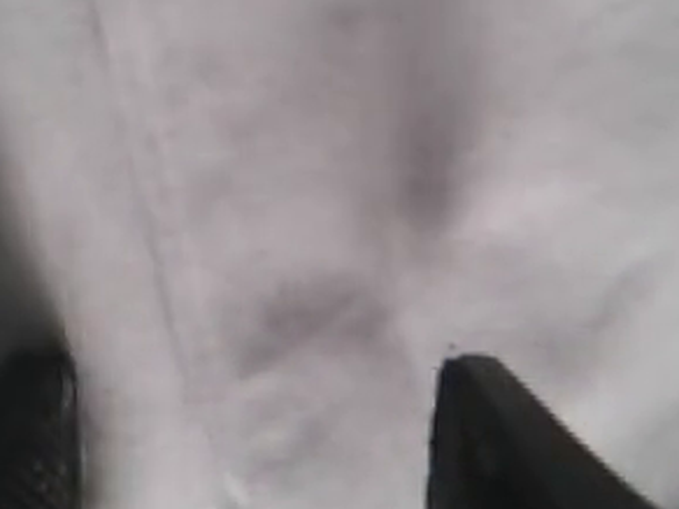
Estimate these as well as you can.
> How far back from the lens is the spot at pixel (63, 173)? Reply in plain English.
Measured from the camera, the spot at pixel (63, 173) is 10.4 cm away.
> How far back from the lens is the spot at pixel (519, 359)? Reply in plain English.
Measured from the camera, the spot at pixel (519, 359) is 14.9 cm away.
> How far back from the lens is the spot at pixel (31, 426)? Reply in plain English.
Measured from the camera, the spot at pixel (31, 426) is 9.9 cm away.
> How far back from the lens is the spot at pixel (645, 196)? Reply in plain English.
Measured from the camera, the spot at pixel (645, 196) is 14.1 cm away.
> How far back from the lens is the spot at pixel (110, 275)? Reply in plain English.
Measured from the camera, the spot at pixel (110, 275) is 11.4 cm away.
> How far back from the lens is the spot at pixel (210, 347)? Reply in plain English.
Measured from the camera, the spot at pixel (210, 347) is 12.5 cm away.
